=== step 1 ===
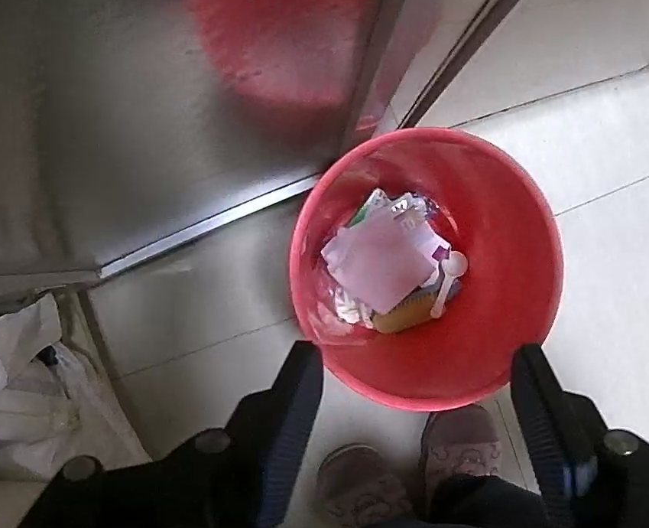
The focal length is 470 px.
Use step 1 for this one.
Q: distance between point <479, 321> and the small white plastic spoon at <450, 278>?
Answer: Approximately 0.065 m.
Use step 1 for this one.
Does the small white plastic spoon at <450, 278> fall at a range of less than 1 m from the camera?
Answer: Yes
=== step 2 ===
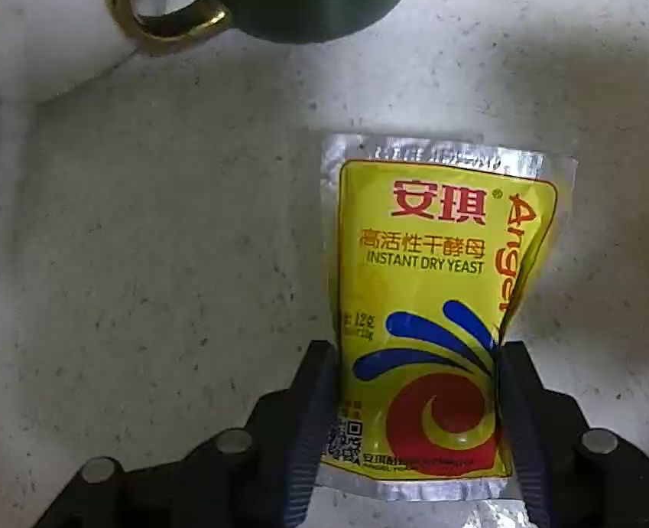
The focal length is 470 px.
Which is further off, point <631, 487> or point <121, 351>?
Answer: The more distant is point <121, 351>.
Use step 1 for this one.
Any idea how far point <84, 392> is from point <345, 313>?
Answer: Best guess: 0.277 m.
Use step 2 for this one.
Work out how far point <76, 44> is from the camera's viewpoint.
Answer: Depth: 0.124 m.
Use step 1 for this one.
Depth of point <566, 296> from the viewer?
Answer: 0.530 m.
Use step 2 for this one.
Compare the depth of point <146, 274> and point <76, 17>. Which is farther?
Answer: The more distant is point <146, 274>.
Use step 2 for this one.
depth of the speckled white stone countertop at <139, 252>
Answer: Roughly 0.151 m from the viewpoint.
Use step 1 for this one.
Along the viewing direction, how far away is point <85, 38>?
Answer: Point <85, 38> sits about 0.104 m away.
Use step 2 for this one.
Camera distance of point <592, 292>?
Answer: 0.142 m or so.
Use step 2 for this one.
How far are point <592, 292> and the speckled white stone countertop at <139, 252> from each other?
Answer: That's roughly 0.157 m.
